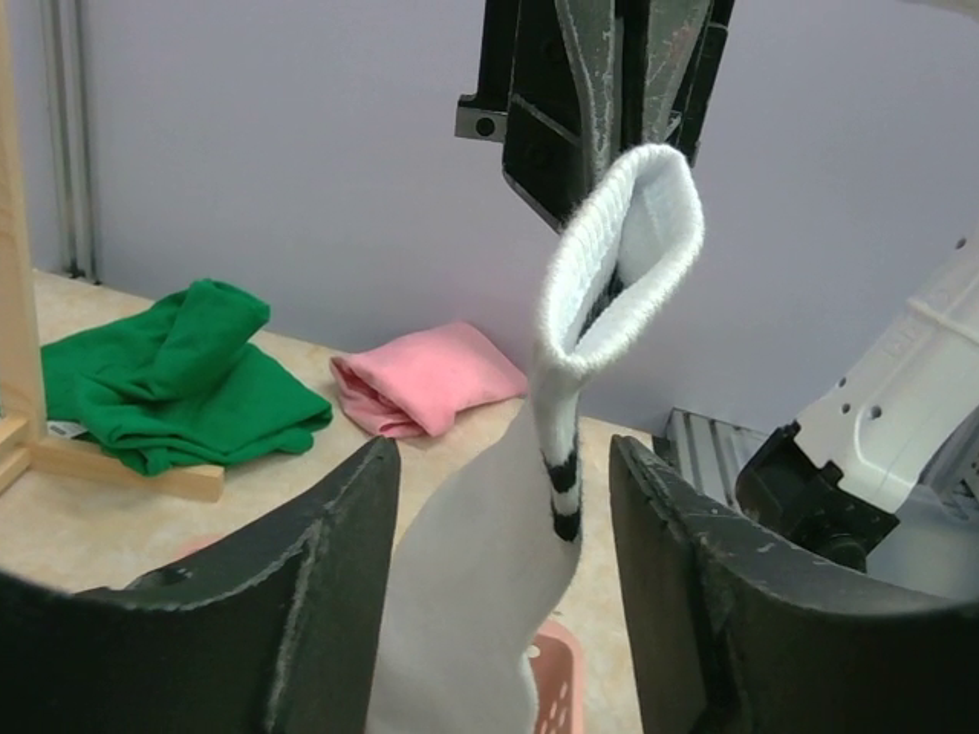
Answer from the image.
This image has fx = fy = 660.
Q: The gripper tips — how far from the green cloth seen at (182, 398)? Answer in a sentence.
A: The gap between the jaw tips and the green cloth seen at (182, 398) is about 44.8 centimetres.
